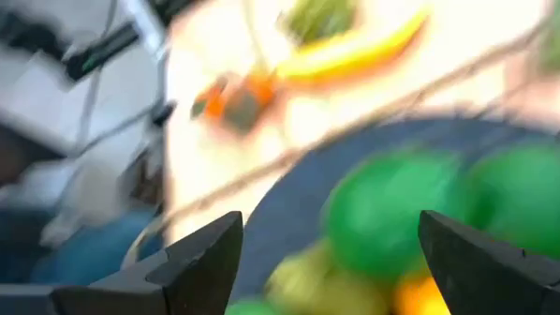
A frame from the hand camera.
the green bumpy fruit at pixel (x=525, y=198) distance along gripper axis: 0.046 meters
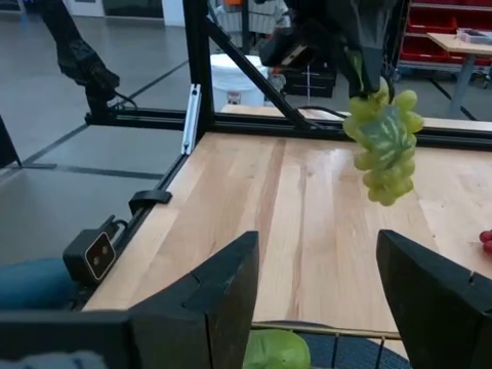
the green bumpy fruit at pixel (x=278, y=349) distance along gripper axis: 0.038 meters
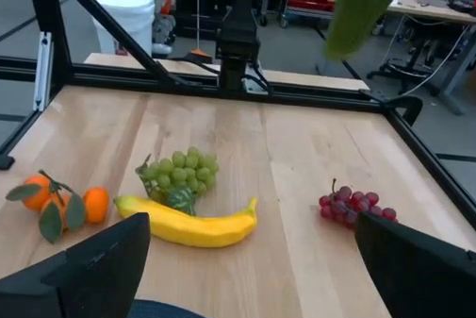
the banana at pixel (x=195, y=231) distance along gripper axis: 0.220 meters
